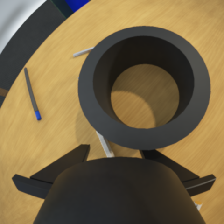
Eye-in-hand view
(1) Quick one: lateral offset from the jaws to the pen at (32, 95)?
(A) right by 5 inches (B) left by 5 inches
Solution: B
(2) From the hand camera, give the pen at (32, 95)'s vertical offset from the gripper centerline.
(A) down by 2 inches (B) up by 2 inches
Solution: B
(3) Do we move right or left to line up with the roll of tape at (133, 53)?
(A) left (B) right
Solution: B
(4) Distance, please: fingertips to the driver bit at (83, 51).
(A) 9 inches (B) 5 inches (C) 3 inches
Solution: B
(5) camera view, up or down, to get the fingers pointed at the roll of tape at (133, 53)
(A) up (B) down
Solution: A
